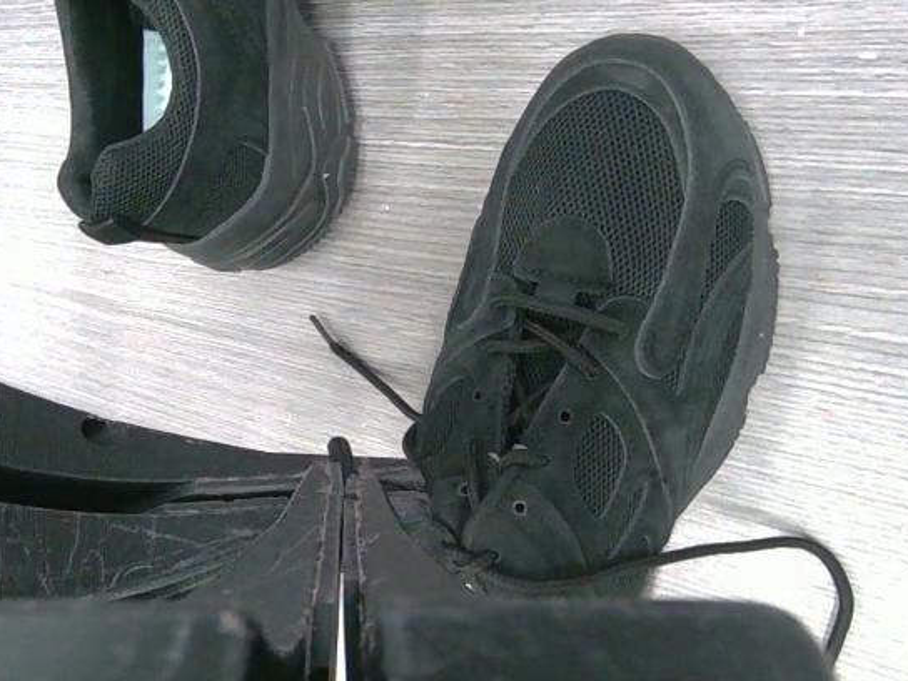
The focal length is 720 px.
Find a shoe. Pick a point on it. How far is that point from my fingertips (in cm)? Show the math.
Where the fingertips would meet: pixel (342, 484), depth ≈ 14.9 cm
Shoe: pixel (222, 184), depth ≈ 27.8 cm
Forward = object depth − fingertip depth = 27.8 − 14.9 = 12.9 cm
Right of the fingertips ≈ -4.9 cm
Down from the fingertips ≈ -10.1 cm
Total distance = √(forward² + right² + down²) = √(12.9² + (-4.9)² + (-10.1)²) = 17.1 cm
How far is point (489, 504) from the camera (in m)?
0.21
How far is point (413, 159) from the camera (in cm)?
31.4
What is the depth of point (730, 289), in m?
0.22
